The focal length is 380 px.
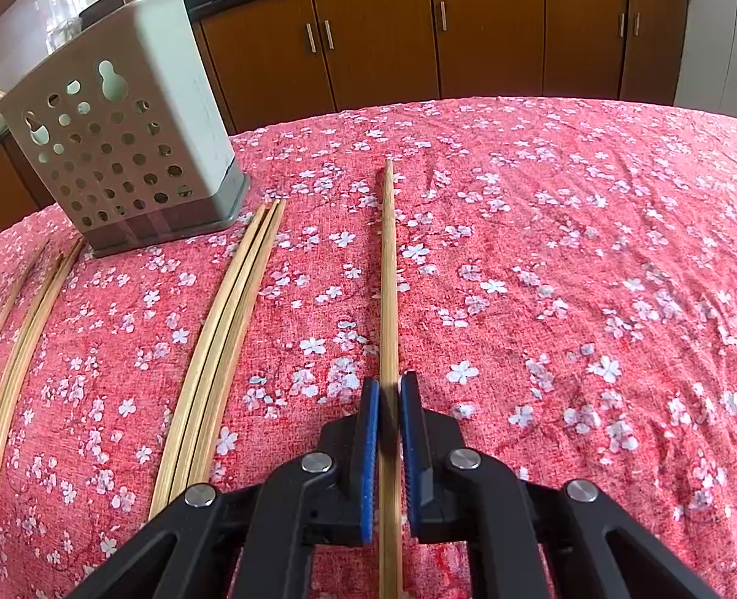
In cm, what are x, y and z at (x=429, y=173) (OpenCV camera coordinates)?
(3.6, -7.6, 21.7)

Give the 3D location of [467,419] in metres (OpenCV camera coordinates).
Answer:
(0.033, 0.041, 0.120)

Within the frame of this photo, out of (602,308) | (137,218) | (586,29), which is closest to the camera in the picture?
(602,308)

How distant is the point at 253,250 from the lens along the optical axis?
0.189m

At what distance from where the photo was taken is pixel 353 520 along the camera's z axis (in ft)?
0.202

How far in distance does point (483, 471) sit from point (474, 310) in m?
0.089

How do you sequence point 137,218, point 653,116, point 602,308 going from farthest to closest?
1. point 653,116
2. point 137,218
3. point 602,308

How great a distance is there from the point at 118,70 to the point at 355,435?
0.624 feet

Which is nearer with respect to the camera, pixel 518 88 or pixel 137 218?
pixel 137 218

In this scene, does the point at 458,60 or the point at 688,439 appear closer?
the point at 688,439

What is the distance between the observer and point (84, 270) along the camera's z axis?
0.730ft

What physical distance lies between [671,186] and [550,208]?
0.106 m

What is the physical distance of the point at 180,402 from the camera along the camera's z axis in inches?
5.43

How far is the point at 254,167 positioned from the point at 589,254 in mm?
225

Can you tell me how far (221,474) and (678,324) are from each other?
195mm

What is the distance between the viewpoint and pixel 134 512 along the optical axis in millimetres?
112

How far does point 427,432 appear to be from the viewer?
8.6 cm

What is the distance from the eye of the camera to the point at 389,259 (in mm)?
170

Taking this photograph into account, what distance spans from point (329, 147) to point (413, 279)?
143 mm

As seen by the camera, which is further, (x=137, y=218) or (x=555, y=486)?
(x=137, y=218)

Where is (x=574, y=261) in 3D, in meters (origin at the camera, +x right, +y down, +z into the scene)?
(0.095, -0.017, 0.157)

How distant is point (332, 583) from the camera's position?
9.2 centimetres

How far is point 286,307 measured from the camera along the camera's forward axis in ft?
0.544
